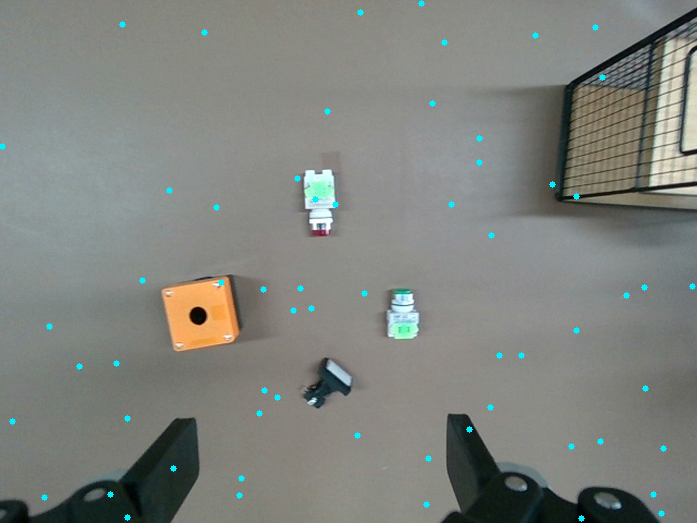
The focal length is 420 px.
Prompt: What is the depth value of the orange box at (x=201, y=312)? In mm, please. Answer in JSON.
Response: {"result_mm": 504}

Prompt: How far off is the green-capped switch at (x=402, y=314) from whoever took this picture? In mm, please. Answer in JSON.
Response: {"result_mm": 552}

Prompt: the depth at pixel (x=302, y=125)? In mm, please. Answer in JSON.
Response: {"result_mm": 545}

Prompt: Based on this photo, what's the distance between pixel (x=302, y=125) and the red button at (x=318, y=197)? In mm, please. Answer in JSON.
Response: {"result_mm": 97}

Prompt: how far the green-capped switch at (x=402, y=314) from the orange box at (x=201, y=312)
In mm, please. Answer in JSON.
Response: {"result_mm": 250}

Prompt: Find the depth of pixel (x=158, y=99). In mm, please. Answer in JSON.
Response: {"result_mm": 527}

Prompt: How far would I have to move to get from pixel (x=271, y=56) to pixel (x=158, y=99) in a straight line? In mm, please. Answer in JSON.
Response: {"result_mm": 152}

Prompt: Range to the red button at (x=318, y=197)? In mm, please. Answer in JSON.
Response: {"result_mm": 532}

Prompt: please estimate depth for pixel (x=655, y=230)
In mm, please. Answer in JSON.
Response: {"result_mm": 596}

